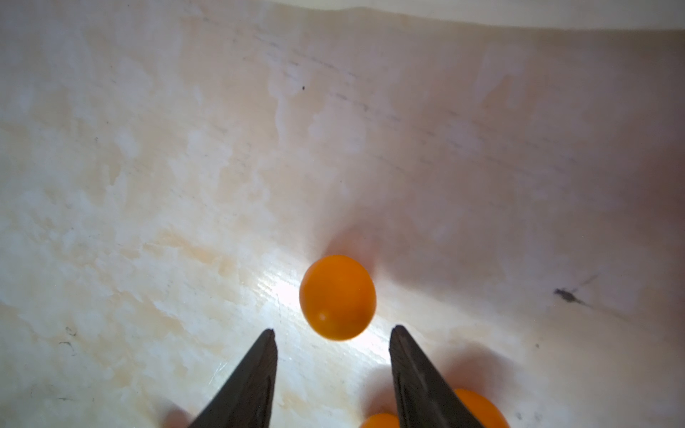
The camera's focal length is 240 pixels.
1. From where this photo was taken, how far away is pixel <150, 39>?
0.123 meters
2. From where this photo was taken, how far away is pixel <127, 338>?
0.159 meters
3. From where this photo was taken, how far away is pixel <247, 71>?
0.115 meters
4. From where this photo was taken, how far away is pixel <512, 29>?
0.091 meters
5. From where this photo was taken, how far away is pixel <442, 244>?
0.108 meters
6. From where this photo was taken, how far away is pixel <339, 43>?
0.105 meters
